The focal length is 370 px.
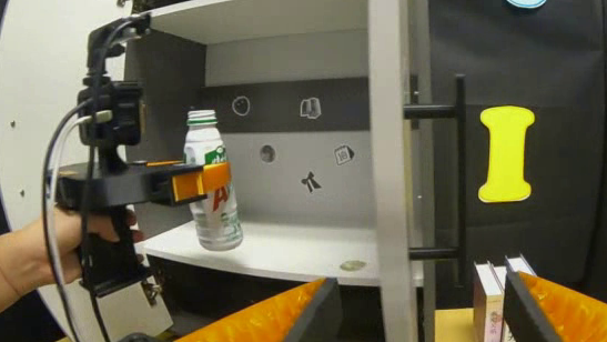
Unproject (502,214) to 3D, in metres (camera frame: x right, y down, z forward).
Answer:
(0.564, 0.163, 0.914)

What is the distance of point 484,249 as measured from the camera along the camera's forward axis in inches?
37.05

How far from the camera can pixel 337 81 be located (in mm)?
731

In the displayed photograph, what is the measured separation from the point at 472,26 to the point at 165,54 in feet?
2.661

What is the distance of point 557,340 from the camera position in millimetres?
76

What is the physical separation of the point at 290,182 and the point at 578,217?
883 mm

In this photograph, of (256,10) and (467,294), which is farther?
(467,294)

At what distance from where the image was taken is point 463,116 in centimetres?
17.8

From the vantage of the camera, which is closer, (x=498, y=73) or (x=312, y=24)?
(x=312, y=24)

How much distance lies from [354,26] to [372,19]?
550 millimetres

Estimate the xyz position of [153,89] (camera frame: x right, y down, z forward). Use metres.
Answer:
(-0.305, -0.163, 0.645)

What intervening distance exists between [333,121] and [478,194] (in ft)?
1.656

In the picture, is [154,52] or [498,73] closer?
[154,52]

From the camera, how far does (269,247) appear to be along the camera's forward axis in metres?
0.631

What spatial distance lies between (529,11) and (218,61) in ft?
2.953

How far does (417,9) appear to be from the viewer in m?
0.350

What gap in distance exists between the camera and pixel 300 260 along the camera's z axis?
1.854 feet

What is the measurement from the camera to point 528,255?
921 mm

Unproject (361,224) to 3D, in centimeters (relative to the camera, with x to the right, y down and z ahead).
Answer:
(11.5, 12.8, 72.8)

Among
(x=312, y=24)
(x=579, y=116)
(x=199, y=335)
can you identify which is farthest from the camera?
(x=579, y=116)

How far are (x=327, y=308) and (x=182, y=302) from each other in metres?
0.681

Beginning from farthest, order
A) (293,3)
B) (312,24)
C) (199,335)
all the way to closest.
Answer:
(312,24) > (293,3) > (199,335)

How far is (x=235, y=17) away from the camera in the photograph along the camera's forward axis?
58.0 cm
